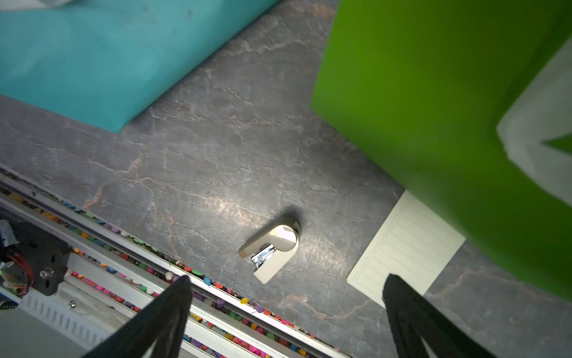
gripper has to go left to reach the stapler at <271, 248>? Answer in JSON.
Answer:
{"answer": true}
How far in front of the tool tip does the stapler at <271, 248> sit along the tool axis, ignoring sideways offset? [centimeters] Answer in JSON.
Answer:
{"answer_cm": 8.8}
